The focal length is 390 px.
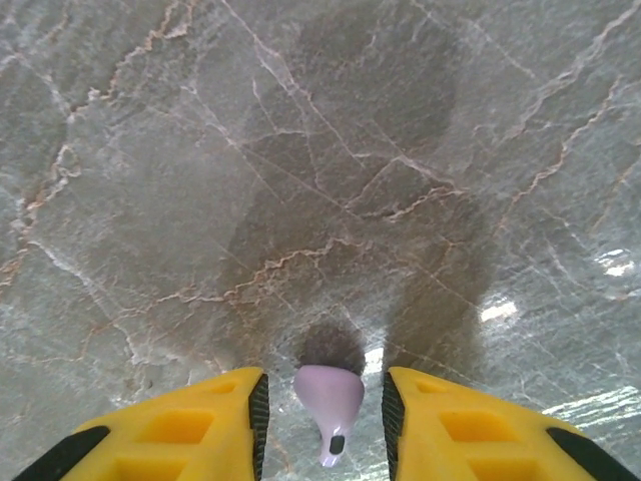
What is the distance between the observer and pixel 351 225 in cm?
8.2

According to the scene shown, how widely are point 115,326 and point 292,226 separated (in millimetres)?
55

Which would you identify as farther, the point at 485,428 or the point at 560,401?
the point at 560,401

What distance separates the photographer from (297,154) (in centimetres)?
7.8

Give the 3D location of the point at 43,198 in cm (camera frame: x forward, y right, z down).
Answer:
(8.8, -6.4, -0.9)

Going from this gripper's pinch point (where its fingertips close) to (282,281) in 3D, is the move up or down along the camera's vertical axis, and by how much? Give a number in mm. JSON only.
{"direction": "up", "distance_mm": 25}

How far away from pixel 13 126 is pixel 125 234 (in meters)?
0.032

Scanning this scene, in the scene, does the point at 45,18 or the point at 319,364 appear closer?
the point at 45,18

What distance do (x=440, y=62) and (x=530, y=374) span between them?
72 millimetres

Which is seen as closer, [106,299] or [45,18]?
[45,18]

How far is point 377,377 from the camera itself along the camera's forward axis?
3.76 inches

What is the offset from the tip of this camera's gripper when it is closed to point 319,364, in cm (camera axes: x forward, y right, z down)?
(0.3, -0.1, -0.4)

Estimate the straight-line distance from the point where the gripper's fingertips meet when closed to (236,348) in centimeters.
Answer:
2.4

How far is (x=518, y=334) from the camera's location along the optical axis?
87 mm

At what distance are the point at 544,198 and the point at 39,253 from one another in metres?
0.113

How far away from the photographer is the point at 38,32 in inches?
2.94

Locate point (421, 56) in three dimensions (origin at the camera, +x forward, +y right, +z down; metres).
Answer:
(0.069, 0.017, -0.032)

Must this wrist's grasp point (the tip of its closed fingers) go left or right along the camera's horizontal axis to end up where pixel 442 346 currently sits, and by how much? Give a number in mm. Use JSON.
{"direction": "right", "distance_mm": 27}

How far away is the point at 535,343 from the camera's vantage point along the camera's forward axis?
0.087 metres

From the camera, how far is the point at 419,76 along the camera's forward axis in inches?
2.76

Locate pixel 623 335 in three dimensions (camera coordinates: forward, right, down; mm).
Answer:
(84, 65, 21)

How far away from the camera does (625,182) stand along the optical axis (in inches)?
2.86

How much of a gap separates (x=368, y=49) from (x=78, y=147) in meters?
0.063

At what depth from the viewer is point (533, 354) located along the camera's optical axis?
0.289 feet
